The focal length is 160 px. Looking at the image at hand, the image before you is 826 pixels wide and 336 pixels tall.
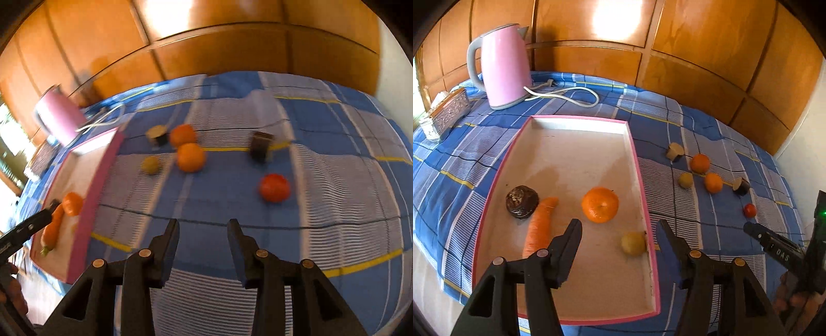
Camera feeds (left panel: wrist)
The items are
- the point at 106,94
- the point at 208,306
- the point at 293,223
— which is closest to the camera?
the point at 208,306

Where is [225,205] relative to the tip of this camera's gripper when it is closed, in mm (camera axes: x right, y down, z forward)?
(22, -11, 35)

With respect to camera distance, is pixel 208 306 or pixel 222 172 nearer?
pixel 208 306

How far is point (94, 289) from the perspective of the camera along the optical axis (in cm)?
4.5

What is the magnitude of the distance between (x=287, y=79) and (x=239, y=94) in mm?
146

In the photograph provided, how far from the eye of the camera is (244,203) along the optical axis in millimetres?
160

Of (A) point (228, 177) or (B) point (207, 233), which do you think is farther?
(A) point (228, 177)

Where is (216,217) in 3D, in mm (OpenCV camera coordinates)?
(14, 37, 158)

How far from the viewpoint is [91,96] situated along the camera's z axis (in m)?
0.48

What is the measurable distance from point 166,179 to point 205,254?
0.372 feet

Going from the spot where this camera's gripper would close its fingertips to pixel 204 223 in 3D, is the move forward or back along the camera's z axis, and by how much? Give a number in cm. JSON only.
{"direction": "forward", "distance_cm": 2.8}

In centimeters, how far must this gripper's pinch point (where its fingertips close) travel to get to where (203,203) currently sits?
4.4

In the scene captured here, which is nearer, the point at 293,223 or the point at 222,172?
the point at 293,223

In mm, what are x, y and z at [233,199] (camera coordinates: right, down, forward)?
(32, 21, 166)

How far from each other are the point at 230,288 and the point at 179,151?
16.4 cm

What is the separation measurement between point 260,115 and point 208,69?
0.28m

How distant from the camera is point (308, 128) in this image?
203 mm

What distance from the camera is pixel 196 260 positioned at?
0.14 meters

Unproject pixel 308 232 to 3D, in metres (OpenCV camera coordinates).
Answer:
(0.100, 0.049, 0.121)

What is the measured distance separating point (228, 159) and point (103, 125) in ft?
1.39

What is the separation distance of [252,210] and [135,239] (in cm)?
13.2

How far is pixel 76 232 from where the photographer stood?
15.0 cm

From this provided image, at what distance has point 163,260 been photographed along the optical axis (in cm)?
7.3

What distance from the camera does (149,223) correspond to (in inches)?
6.70

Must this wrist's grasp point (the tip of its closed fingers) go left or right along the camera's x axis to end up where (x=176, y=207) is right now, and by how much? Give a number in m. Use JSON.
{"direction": "left", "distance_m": 0.032}

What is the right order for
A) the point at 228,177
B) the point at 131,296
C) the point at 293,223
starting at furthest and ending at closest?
the point at 228,177 > the point at 293,223 > the point at 131,296

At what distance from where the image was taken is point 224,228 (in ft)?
0.49
